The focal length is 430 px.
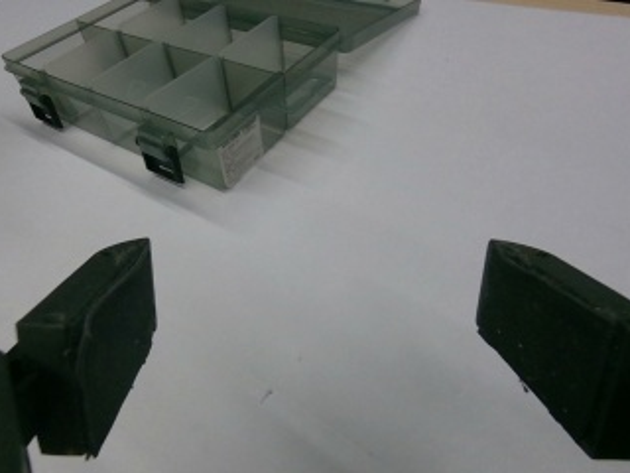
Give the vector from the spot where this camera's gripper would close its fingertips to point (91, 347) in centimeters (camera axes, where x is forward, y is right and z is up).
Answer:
(-5.0, -3.4, -0.9)

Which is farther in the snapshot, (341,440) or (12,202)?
(12,202)

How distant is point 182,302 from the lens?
0.190 meters

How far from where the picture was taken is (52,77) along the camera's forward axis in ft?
0.821

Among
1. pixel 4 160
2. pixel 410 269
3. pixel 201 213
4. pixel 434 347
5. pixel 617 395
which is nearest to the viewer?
pixel 617 395

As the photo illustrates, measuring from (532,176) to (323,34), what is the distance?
0.515 ft

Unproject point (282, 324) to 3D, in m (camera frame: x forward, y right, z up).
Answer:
(0.183, -0.014, -0.038)

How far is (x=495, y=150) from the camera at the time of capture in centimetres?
25.3

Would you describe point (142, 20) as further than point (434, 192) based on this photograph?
Yes

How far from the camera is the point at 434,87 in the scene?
298 mm

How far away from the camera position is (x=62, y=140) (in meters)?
0.275

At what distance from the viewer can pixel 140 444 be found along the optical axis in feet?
0.494

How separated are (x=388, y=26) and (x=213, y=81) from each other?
0.169 metres

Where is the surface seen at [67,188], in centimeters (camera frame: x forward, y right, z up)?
(24.3, -14.8, 2.9)

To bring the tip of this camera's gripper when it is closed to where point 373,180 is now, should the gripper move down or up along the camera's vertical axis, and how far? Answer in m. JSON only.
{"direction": "up", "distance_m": 0.039}

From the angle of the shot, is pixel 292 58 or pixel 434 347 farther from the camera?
pixel 292 58

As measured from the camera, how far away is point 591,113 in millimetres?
274

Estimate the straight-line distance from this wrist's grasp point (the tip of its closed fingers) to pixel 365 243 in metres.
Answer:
0.101

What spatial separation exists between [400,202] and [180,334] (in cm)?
12.8

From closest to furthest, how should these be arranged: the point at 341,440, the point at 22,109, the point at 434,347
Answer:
the point at 341,440 → the point at 434,347 → the point at 22,109

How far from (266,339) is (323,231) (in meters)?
0.064

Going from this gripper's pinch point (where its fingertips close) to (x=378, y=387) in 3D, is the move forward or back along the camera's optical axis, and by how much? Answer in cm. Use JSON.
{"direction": "forward", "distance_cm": 5.2}

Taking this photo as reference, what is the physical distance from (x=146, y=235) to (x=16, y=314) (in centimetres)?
7.0

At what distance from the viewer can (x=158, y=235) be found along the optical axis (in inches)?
8.54

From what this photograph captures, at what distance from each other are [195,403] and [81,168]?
0.568 ft

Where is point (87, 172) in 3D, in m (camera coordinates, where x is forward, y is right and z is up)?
(0.252, -0.140, 0.040)

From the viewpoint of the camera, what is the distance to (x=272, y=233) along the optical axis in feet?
0.709
